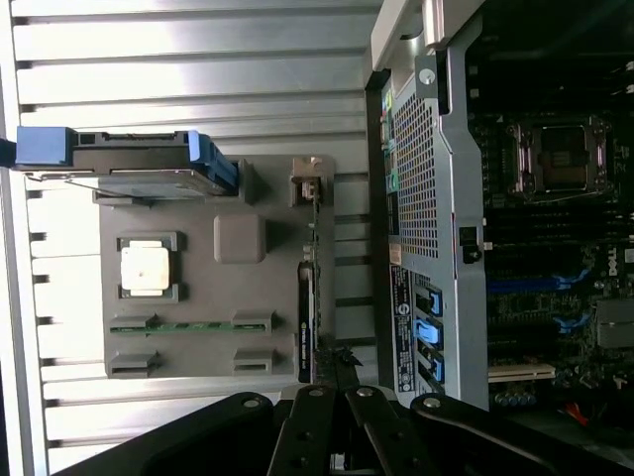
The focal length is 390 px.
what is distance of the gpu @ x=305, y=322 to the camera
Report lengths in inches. 11.7 inches
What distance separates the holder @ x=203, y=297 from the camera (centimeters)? 36.6 centimeters
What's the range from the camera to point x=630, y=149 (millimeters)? 366 millimeters
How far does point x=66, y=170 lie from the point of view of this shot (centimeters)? 21.3 centimeters
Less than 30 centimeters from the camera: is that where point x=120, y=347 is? no
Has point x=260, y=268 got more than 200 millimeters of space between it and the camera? yes
